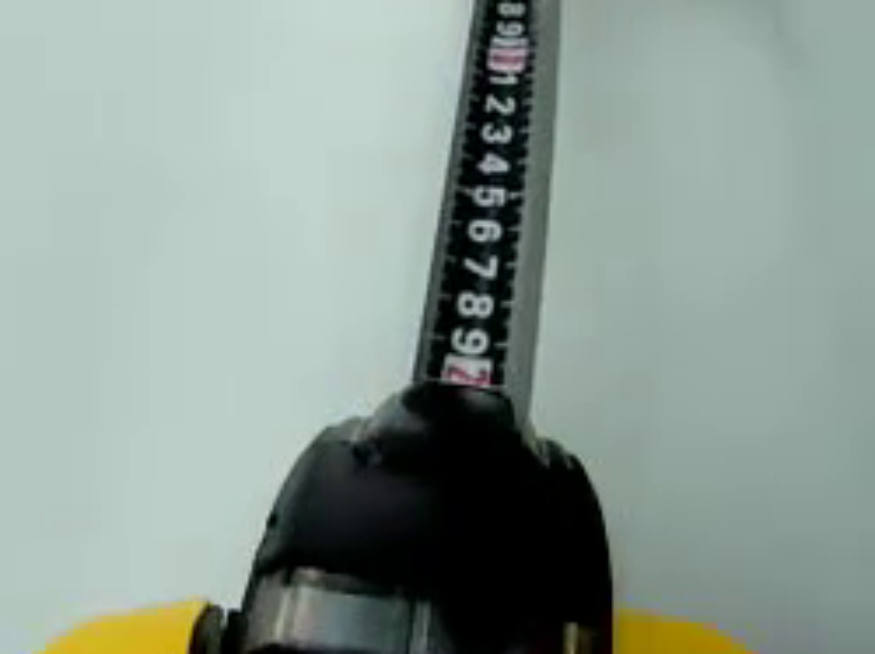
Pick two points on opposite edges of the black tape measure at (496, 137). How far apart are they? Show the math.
Real size ≈ 2.6 cm
Edges: (457, 132), (547, 145)
Size in pixels = √((547 - 457)² + (145 - 132)²) = 91 px
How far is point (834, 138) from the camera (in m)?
0.213
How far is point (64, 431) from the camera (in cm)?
18.0
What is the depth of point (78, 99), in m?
0.239
